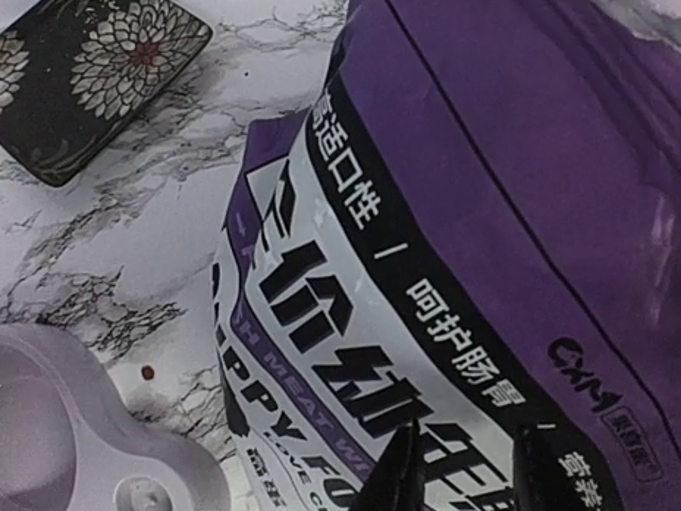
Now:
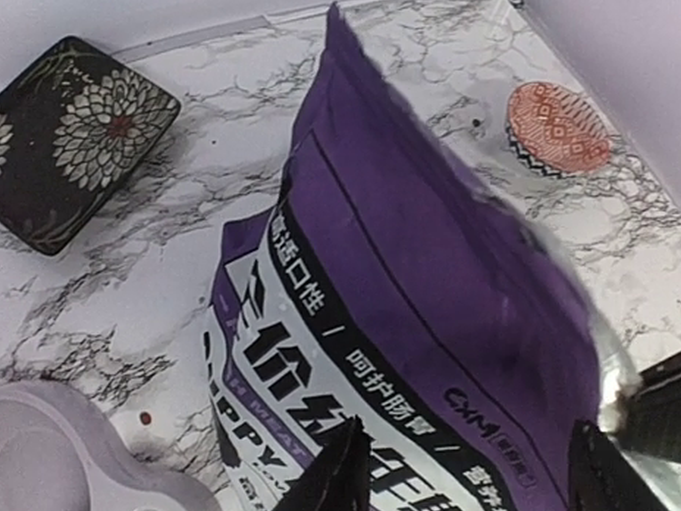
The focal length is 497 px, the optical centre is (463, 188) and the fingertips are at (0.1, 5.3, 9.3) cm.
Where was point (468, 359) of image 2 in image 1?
[593, 292]
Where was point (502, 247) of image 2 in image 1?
[671, 111]
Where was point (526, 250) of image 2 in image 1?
out of view
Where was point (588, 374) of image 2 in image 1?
out of view
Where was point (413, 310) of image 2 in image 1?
[516, 217]
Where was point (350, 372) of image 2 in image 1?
[409, 313]
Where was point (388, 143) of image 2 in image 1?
out of view
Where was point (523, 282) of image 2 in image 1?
out of view
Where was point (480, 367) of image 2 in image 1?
[609, 306]
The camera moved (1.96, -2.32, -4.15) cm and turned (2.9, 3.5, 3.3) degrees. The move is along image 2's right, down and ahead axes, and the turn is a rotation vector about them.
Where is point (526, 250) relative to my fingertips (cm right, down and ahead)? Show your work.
Same point in image 1: out of view, so can't triangulate
Depth by eye ≈ 11.0 cm
Right of the camera = (x − centre x) × depth ÷ focal length = (526 − 463) × 11.0 ÷ 497 = 1.4 cm
Down from the camera = (y − centre y) × depth ÷ focal length = (250 − 188) × 11.0 ÷ 497 = 1.4 cm
Offset = (right, down, depth) − fingertips = (1.4, 1.4, 11.0) − (0.1, 5.3, 9.3) = (1.3, -3.9, 1.7) cm
Between the fingers? no
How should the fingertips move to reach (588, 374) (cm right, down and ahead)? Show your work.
Same point in image 1: out of view, so can't triangulate
Depth by eye ≈ 10.2 cm
Right of the camera ≈ 2.8 cm
Down from the camera ≈ 4.1 cm
Offset = (right, down, depth) − fingertips = (2.8, 4.1, 10.2) − (0.1, 5.3, 9.3) = (2.7, -1.2, 0.9) cm
Between the fingers? maybe
